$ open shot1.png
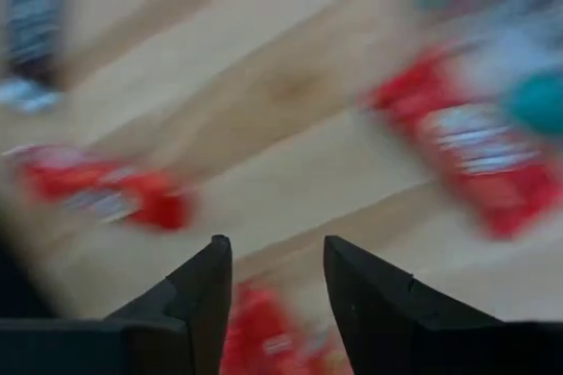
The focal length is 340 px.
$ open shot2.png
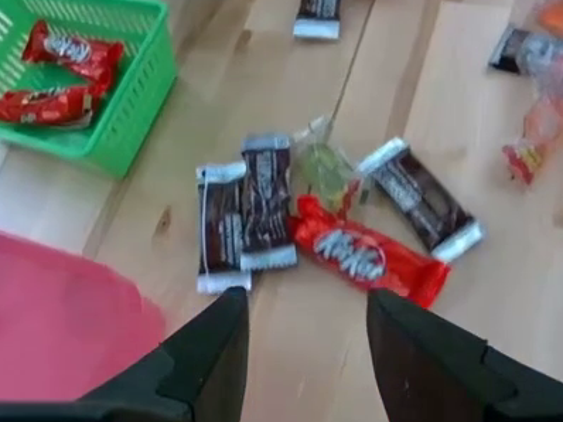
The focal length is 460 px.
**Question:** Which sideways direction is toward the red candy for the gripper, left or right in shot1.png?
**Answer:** right

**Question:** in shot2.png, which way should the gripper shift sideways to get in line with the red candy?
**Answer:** right

